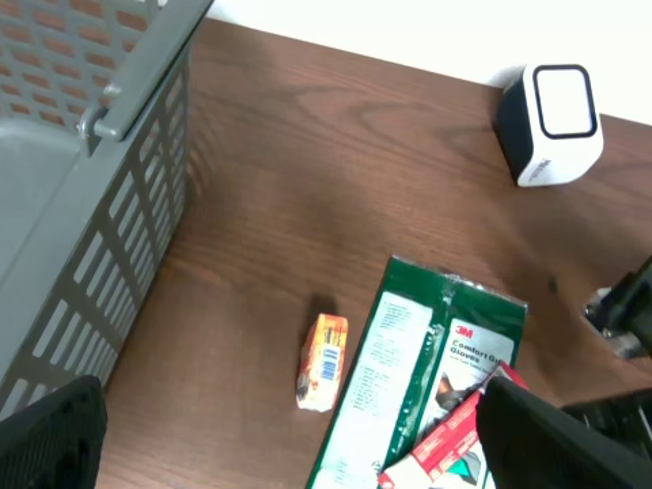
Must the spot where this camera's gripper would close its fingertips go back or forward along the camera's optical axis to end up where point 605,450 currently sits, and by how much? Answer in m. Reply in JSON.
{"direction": "back", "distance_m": 0.028}

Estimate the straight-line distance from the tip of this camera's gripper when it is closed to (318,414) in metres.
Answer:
0.320

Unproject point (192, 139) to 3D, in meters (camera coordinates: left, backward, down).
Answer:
(0.151, -0.486, -0.119)

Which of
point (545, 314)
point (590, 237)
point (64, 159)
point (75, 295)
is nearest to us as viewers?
point (75, 295)

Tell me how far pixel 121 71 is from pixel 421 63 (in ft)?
1.628

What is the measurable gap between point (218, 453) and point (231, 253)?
18.3cm

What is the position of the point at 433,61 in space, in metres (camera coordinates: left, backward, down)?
(-0.140, -0.588, -0.239)

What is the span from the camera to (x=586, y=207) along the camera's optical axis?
1.808 feet

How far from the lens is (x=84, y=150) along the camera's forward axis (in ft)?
0.527

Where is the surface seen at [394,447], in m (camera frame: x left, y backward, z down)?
(-0.057, -0.379, 0.172)

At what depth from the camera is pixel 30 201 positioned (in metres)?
0.391

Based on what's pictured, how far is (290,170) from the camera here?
1.618 feet

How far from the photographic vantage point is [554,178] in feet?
1.773

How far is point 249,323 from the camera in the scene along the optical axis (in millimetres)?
414

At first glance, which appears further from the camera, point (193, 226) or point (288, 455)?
point (193, 226)

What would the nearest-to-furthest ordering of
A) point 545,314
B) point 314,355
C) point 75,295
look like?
point 75,295, point 314,355, point 545,314

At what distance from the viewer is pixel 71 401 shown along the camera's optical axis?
0.081 metres

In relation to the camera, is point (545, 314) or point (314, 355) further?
point (545, 314)

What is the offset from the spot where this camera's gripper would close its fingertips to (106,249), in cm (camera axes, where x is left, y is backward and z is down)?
(10.5, -12.5, -3.1)

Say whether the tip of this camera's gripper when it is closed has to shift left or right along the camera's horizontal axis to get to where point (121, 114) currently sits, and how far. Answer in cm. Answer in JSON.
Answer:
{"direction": "left", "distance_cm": 7.0}

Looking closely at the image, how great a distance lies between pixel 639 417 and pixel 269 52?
52.0cm

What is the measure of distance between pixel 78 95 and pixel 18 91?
0.198ft

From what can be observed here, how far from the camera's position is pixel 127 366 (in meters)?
0.376

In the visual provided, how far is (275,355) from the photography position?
1.335 feet

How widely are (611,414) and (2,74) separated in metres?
0.526

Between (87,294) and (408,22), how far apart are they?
1.620ft
